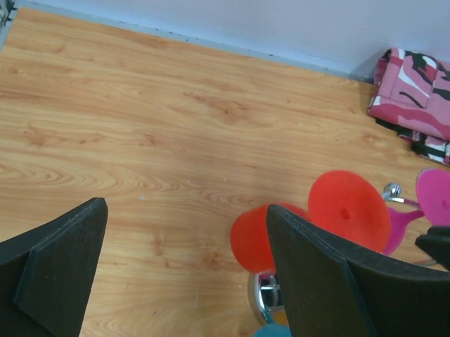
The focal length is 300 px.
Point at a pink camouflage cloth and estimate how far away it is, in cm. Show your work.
Pixel: (424, 103)
Endpoints: (414, 151), (445, 62)
Span in the image = √((445 − 414)² + (151 − 62)²) = 94 px
True span ≈ 20.0 cm
Distance = focal length × true span / span in the image = 300 × 20.0 / 94 = 63.8 cm
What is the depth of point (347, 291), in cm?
7.4
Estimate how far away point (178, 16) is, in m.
0.612
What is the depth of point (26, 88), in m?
0.516
